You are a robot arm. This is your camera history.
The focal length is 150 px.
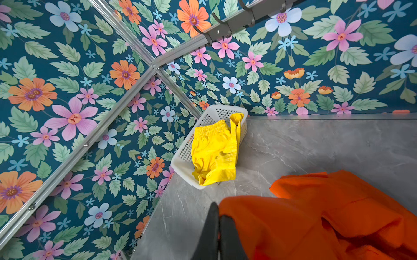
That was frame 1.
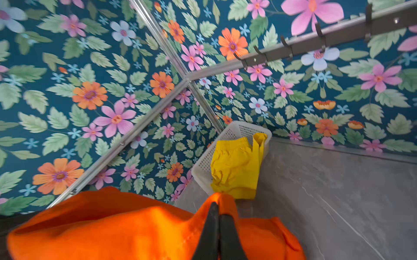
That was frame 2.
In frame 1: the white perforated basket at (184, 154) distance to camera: 708 mm.
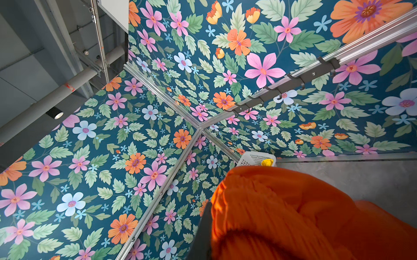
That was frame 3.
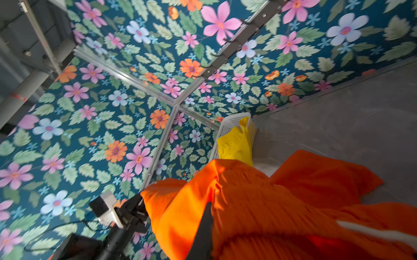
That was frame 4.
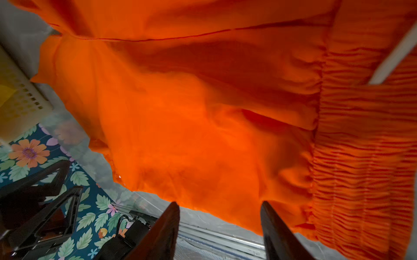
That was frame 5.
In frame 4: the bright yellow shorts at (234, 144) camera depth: 824 mm.
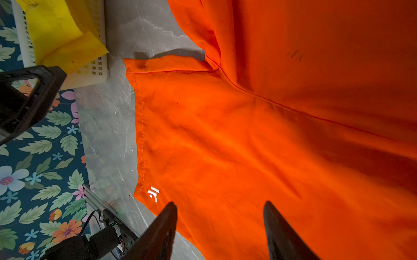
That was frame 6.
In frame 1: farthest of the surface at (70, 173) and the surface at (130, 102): The surface at (130, 102).
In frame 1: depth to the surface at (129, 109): 680 mm.
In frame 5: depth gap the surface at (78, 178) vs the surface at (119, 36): 509 mm.
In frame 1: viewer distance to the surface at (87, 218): 575 mm.
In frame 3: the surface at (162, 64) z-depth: 696 mm.
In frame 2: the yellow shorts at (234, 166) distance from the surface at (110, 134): 548 mm.
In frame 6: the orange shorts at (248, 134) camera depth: 164 mm.
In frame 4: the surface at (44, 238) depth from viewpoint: 572 mm.
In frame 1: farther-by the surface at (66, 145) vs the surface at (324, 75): 83 mm.
